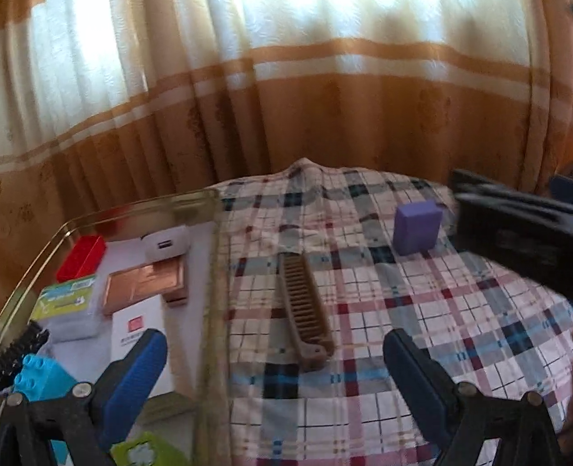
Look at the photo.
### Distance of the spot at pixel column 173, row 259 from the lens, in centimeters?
It's 21.0 centimeters away.

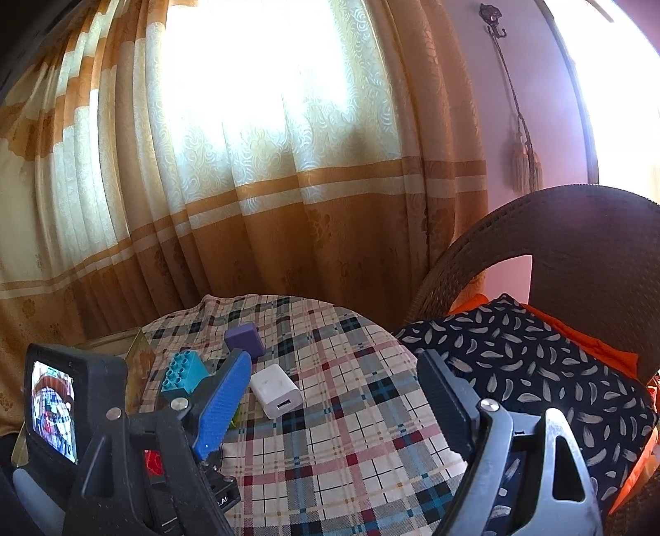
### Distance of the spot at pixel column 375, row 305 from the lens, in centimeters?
It's 58.9 centimeters away.

